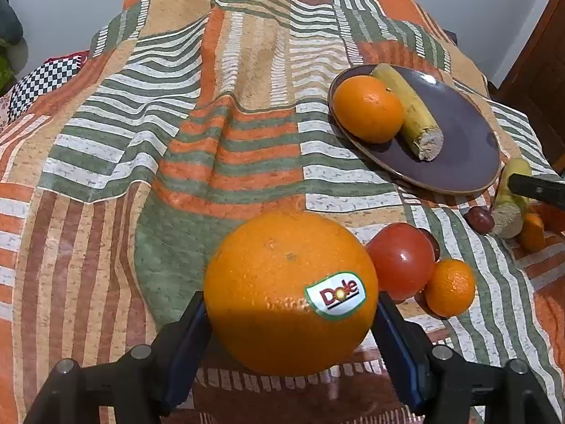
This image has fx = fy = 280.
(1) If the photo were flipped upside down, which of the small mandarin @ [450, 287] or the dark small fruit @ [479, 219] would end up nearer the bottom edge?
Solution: the dark small fruit
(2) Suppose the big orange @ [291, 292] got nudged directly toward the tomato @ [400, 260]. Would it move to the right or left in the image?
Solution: right
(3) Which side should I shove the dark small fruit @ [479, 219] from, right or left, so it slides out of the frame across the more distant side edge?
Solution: right
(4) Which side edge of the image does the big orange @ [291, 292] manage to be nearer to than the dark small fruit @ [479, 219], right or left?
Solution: left
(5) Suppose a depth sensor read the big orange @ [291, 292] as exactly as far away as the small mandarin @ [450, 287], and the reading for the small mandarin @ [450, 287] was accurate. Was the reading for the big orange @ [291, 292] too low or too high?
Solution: too high
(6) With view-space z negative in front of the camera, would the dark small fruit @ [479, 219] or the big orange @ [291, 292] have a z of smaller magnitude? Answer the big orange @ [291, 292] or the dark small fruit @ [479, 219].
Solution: the big orange
